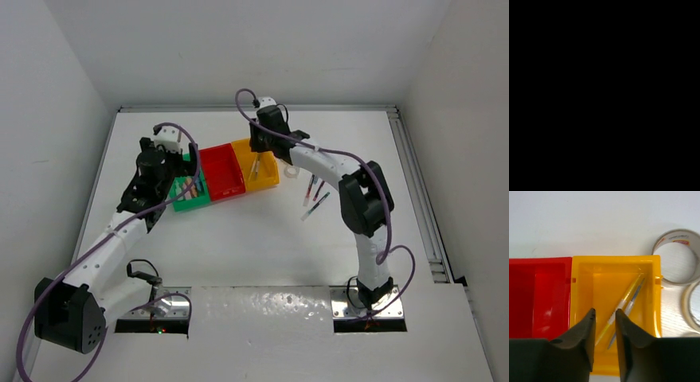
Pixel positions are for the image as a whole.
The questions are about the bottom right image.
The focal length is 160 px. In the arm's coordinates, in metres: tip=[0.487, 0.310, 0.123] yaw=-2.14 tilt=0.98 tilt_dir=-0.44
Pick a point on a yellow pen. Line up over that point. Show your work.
Yellow pen: pixel (630, 291)
Where the gripper would land: (620, 309)
Error right in the image ~ 0.019 m
Error up in the image ~ 0.031 m
Image right, in the arm's axes = (cos(yaw), sin(yaw)) = (cos(-2.14), sin(-2.14)) = (-0.539, -0.842)
Image up, in the arm's axes = (-sin(yaw), cos(yaw)) = (0.842, -0.539)
Move = error right * image right + error up * image up = 0.019 * (-0.539, -0.842) + 0.031 * (0.842, -0.539) = (0.016, -0.033) m
New position = tip + move = (0.487, 0.310) + (0.016, -0.033) = (0.503, 0.277) m
Distance to move = sqrt(0.016**2 + (-0.033)**2) = 0.037 m
Lined up already (within 0.02 m)? 0.037 >= 0.02, so no
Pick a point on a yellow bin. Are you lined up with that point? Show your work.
Yellow bin: pixel (613, 258)
Where the gripper would land: (620, 309)
Error right in the image ~ 0.001 m
Error up in the image ~ 0.068 m
Image right, in the arm's axes = (cos(yaw), sin(yaw)) = (cos(-2.14), sin(-2.14)) = (-0.539, -0.842)
Image up, in the arm's axes = (-sin(yaw), cos(yaw)) = (0.842, -0.539)
Move = error right * image right + error up * image up = 0.001 * (-0.539, -0.842) + 0.068 * (0.842, -0.539) = (0.057, -0.037) m
New position = tip + move = (0.487, 0.310) + (0.057, -0.037) = (0.544, 0.273) m
Distance to move = sqrt(0.057**2 + (-0.037)**2) = 0.068 m
Lined up (within 0.02 m)? 0.068 >= 0.02, so no
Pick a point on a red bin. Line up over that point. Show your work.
Red bin: pixel (534, 260)
Where the gripper would land: (620, 309)
Error right in the image ~ -0.118 m
Error up in the image ~ 0.074 m
Image right, in the arm's axes = (cos(yaw), sin(yaw)) = (cos(-2.14), sin(-2.14)) = (-0.539, -0.842)
Image up, in the arm's axes = (-sin(yaw), cos(yaw)) = (0.842, -0.539)
Move = error right * image right + error up * image up = -0.118 * (-0.539, -0.842) + 0.074 * (0.842, -0.539) = (0.126, 0.059) m
New position = tip + move = (0.487, 0.310) + (0.126, 0.059) = (0.613, 0.369) m
Distance to move = sqrt(0.126**2 + 0.059**2) = 0.139 m
Lined up already (within 0.02 m)? 0.139 >= 0.02, so no
